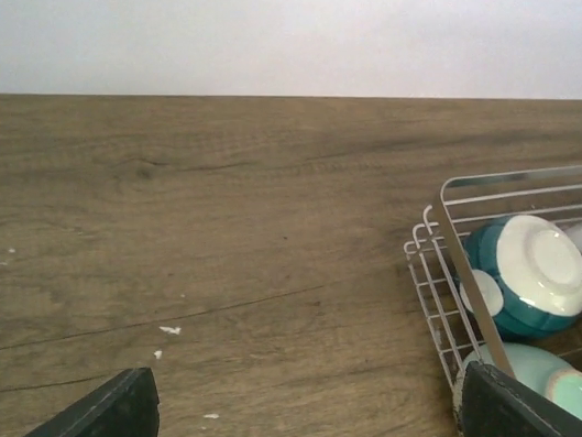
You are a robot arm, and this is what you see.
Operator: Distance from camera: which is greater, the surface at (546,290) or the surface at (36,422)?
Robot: surface at (546,290)
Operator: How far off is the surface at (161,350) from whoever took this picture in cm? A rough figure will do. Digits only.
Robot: 32
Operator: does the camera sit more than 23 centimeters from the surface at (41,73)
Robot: Yes.
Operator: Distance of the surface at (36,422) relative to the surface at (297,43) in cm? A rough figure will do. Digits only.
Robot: 38
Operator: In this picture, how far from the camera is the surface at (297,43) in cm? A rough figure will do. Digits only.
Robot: 42
